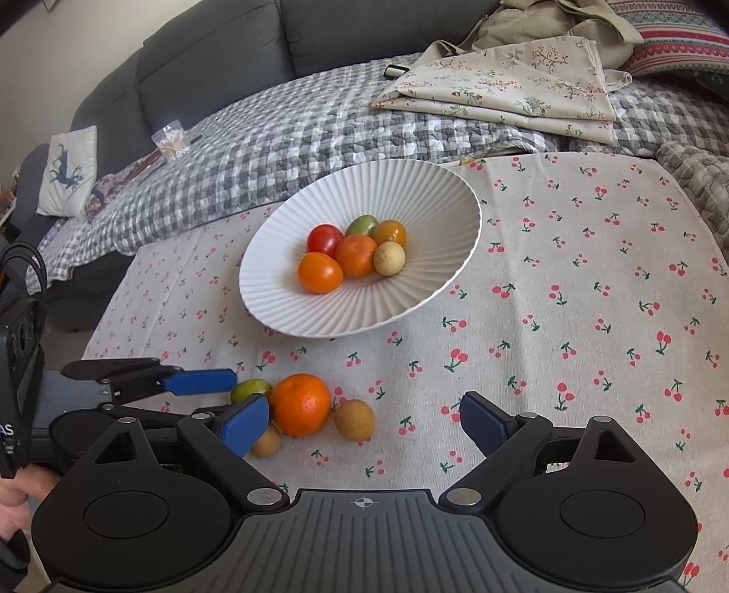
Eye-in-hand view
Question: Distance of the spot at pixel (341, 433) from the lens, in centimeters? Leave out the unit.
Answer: 20.8

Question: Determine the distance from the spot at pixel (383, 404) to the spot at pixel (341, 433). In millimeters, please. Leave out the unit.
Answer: 35

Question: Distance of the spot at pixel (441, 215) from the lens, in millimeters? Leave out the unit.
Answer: 276

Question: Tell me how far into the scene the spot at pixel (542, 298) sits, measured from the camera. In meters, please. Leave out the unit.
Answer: 0.229

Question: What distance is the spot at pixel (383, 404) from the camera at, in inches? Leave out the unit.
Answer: 8.8

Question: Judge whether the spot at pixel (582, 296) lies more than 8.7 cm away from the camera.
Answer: yes

